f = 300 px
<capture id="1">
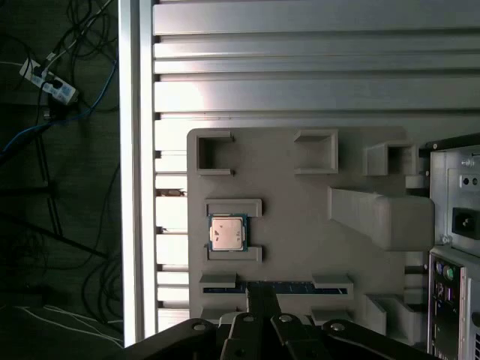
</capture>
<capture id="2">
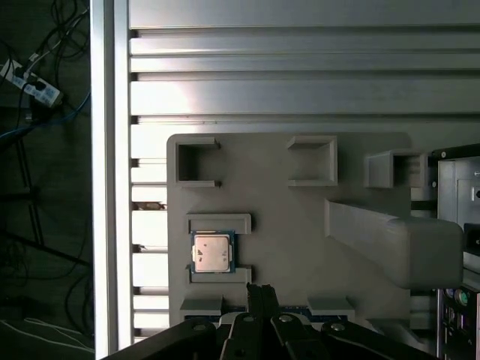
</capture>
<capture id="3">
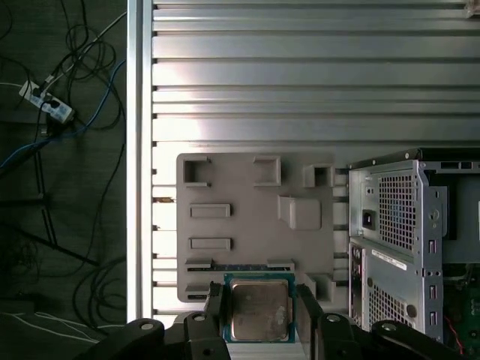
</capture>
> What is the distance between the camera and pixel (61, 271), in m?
1.260
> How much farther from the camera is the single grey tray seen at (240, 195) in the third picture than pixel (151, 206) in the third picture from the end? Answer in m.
0.101
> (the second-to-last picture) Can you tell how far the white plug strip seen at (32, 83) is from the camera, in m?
1.081
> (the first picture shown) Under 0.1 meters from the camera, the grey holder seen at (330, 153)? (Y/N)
N
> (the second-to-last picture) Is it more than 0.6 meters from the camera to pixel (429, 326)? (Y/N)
N
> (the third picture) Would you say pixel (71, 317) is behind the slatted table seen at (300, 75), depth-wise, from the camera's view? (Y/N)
Y
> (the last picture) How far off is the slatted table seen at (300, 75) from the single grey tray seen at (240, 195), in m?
0.192
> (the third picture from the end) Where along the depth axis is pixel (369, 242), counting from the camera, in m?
0.296
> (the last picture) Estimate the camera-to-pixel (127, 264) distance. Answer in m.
0.418
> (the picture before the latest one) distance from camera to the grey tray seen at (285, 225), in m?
0.266
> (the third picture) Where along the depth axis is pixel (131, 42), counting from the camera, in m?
0.422
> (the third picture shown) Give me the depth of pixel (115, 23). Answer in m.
1.269
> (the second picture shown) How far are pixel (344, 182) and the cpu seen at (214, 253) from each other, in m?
0.130
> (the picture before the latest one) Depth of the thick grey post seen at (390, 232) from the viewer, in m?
0.134
